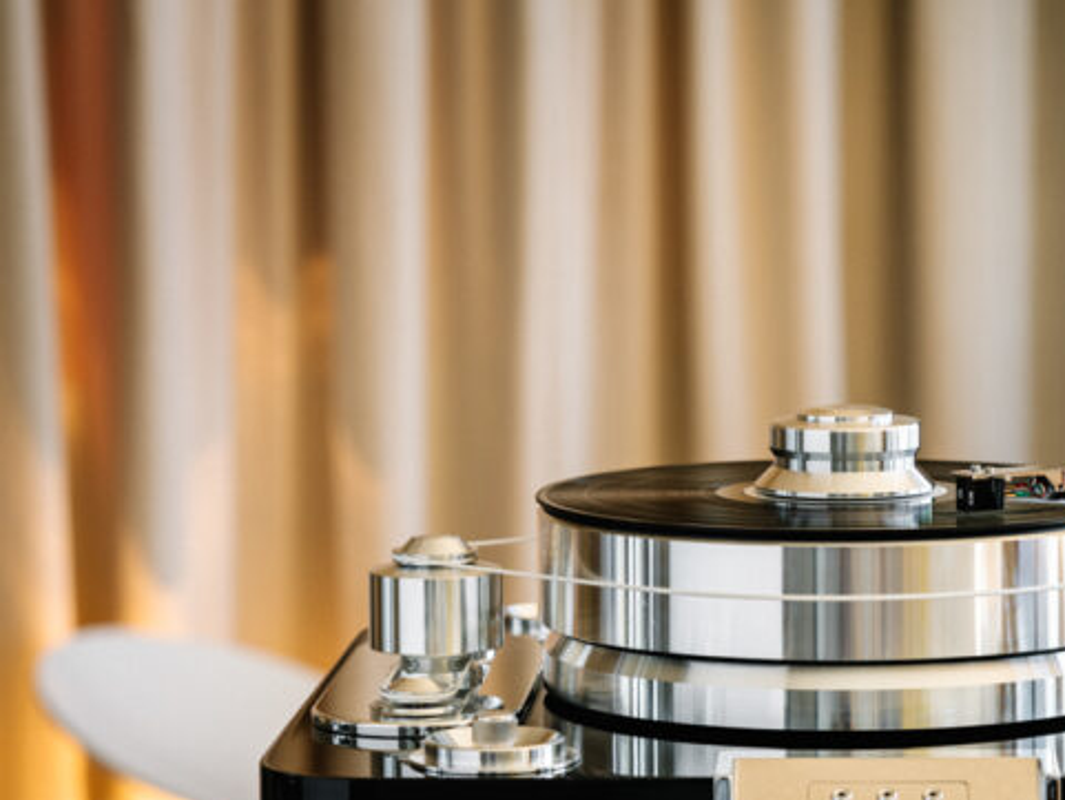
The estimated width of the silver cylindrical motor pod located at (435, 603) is 7 cm.
